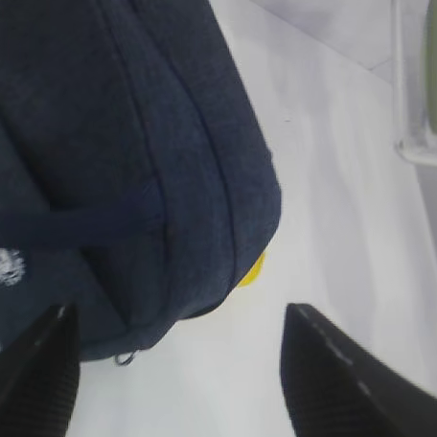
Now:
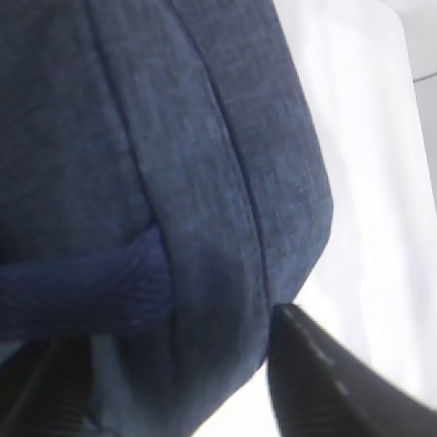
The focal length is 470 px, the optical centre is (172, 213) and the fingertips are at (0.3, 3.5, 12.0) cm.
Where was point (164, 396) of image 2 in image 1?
[159, 267]
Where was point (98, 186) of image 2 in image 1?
[127, 159]
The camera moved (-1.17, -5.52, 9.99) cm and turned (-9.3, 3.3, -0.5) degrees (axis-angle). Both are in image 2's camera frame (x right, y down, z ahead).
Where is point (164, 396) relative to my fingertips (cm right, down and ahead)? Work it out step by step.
Match in image 1: (159, 267)
Lens distortion: small
Without the rotation = (159, 267) rotated by (9.3, -3.3, 0.5) degrees = (132, 190)
Disparity in y = 190 − 396 = -206 px
Pixels from centre = 190 − 213 = -23 px
Depth = (focal length × move down − pixels from centre × move ahead) / disparity = (470 × (-5.52) − (-23) × 9.99) / (-206) = (-2594.4 − (-229.77)) / (-206) = -2364.63 / (-206) = 11.5 cm
Right of the camera = (x − centre x) × depth / focal length = (164 − 172) × 11.5 / 470 = -0.2 cm
Down from the camera = (y − centre y) × depth / focal length = (396 − 213) × 11.5 / 470 = 4.5 cm
From the fingertips = (right, down, depth) − fingertips = (-0.2, 4.5, 11.5) − (0.3, 3.5, 12.0) = (-0.5, 1.0, -0.5) cm
Would the fingertips close on that exact spot? yes
